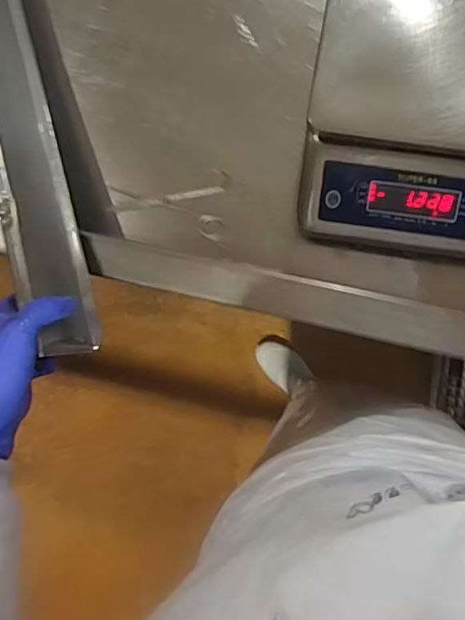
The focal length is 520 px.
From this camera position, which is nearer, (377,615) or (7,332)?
(377,615)

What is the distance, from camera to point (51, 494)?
1.33 meters

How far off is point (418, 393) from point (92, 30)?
1.05 m

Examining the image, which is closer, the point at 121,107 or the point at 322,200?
the point at 322,200

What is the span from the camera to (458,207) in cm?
46.3

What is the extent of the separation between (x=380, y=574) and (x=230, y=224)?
414 millimetres

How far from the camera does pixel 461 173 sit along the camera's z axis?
44.4cm

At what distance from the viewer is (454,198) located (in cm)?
45.9

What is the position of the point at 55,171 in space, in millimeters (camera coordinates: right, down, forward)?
(-175, -142, 533)

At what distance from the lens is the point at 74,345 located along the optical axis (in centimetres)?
48.5

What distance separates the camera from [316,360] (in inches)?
51.62

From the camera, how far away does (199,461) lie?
4.127 feet

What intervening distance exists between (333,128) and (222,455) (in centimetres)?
95.3

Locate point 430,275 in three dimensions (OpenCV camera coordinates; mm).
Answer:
(205, -37, 519)

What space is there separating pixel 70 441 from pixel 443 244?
1.10 m

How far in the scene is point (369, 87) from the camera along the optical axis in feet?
1.46

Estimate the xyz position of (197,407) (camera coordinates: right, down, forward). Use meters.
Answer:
(-0.075, 0.219, 1.309)

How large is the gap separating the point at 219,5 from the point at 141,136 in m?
0.20

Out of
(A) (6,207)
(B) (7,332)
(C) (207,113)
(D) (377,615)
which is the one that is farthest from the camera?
(C) (207,113)

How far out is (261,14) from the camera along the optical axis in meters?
0.59

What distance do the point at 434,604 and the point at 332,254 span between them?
39.7 cm

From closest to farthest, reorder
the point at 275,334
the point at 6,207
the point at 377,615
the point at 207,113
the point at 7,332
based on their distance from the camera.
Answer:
the point at 377,615
the point at 7,332
the point at 6,207
the point at 207,113
the point at 275,334
